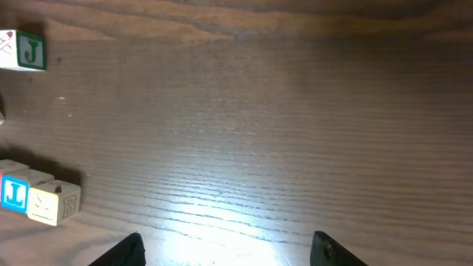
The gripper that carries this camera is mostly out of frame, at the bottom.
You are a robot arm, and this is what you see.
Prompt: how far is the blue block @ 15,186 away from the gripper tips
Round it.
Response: The blue block @ 15,186 is 10 inches away.

